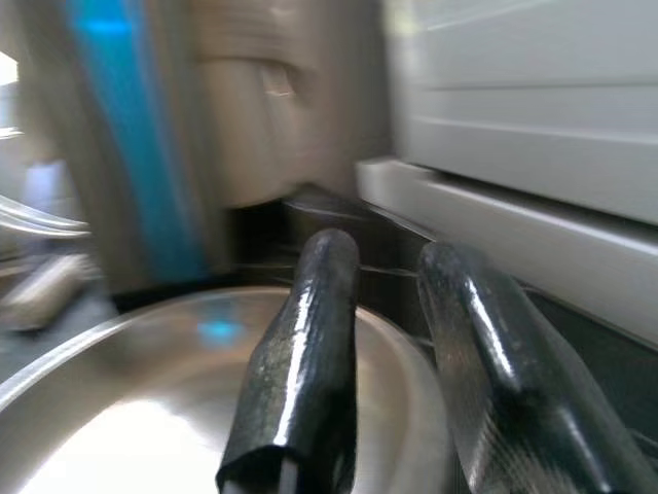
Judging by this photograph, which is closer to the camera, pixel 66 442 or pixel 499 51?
pixel 66 442

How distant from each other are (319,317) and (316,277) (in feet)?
0.04

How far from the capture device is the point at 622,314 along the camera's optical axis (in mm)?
250

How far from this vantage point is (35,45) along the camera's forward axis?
249mm

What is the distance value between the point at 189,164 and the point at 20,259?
10.18 inches

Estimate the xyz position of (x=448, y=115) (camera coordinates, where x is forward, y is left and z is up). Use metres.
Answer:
(0.369, -0.107, 0.112)

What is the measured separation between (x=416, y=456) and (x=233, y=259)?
23.9 cm

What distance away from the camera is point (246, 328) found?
21.0 centimetres

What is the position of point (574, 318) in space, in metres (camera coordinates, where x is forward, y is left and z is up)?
(0.233, -0.139, -0.044)

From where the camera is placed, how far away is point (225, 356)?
0.688 feet

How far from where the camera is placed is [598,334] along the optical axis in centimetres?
21.9

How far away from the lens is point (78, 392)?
0.618 ft

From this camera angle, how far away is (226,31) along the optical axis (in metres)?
0.34

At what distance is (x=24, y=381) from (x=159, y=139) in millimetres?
162

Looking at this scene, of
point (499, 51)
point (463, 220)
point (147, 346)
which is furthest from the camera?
point (463, 220)

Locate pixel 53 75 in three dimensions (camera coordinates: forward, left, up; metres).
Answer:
(0.254, 0.170, 0.102)

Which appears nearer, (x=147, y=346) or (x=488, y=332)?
(x=488, y=332)

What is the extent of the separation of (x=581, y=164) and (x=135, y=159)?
0.29m

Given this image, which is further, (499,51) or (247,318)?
(499,51)

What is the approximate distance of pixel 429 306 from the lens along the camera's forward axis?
0.09 m

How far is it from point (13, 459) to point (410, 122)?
0.39 m

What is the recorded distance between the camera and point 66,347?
0.19 metres

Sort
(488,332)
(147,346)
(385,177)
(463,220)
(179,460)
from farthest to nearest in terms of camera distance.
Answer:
(385,177), (463,220), (147,346), (179,460), (488,332)
